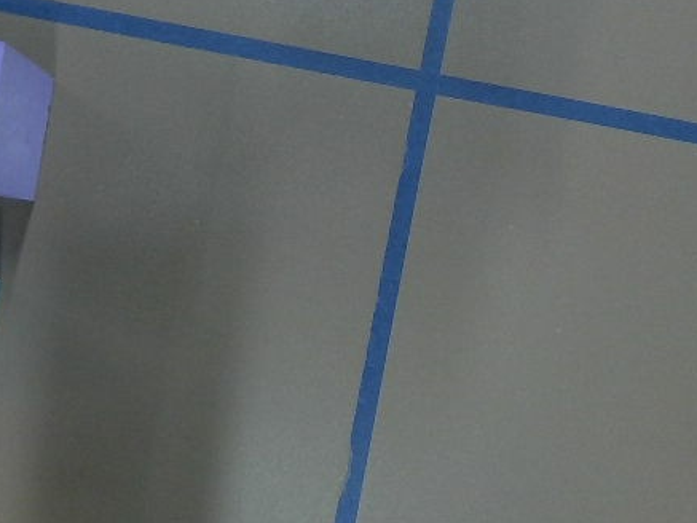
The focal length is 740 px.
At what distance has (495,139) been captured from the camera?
1.215ft

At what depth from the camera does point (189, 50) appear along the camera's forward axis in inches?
14.19

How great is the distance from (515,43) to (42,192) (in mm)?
246

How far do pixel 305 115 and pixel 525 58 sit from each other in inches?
4.50

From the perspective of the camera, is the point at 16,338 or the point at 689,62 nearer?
the point at 16,338

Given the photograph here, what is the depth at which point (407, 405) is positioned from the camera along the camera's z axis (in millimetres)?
365

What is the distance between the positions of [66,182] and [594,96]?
10.48 inches

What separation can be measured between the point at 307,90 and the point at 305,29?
1.19 inches

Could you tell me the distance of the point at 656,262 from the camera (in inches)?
14.76

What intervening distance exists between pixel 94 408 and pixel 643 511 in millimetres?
276

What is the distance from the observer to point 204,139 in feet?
1.182

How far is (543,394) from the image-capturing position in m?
0.370

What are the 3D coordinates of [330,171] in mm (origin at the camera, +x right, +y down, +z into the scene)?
(-9, -45, 364)

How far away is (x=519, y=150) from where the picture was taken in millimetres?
371

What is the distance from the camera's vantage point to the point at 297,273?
1.189 feet

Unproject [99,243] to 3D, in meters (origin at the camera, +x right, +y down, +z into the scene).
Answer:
(-0.122, -0.009, 0.356)

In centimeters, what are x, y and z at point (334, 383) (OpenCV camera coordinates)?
(-0.7, 6.0, 36.3)

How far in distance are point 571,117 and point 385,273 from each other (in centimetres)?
12.3

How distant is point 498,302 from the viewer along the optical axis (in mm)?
369
